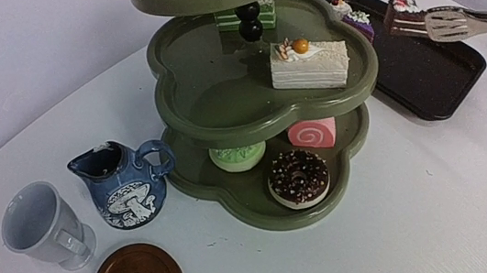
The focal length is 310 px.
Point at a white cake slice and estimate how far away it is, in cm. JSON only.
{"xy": [321, 67], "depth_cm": 23.9}
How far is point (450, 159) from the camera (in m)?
0.337
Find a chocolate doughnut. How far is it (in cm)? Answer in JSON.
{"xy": [298, 172], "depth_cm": 33.6}
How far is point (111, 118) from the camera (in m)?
0.486
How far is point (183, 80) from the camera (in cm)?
29.7
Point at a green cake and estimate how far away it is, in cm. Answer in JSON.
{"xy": [227, 21], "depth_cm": 31.8}
